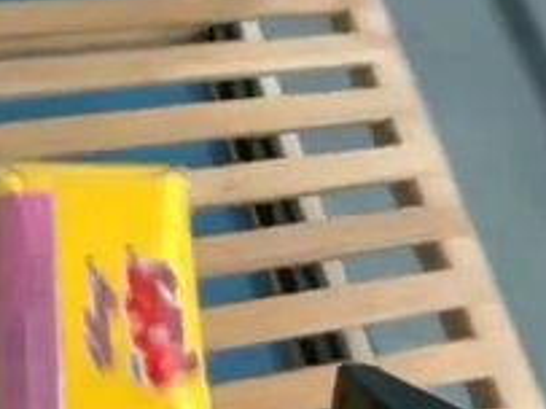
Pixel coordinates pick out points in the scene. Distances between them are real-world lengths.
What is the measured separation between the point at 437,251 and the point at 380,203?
0.029 m

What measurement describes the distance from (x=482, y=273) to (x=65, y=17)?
191 millimetres

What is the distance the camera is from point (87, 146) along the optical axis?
323 millimetres

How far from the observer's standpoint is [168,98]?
370 millimetres

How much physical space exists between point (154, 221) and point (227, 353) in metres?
0.150

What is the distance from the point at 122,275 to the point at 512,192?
5.772 feet

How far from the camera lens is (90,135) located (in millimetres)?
326

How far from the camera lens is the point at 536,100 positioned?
200.2 cm

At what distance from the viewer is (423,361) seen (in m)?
0.336

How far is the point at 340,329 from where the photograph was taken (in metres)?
0.330

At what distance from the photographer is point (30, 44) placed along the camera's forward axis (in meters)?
0.334

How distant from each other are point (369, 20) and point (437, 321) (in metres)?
0.133

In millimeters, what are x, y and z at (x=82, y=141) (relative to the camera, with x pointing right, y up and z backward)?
(-71, 24, -323)

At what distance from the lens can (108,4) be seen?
0.356 meters

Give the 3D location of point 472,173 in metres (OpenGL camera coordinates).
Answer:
(0.373, 0.057, -1.849)

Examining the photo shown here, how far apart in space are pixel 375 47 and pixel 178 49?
0.091 metres

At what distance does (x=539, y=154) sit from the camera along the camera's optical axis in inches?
76.21

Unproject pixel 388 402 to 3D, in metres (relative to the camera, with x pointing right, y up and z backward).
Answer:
(0.012, -0.021, -0.096)
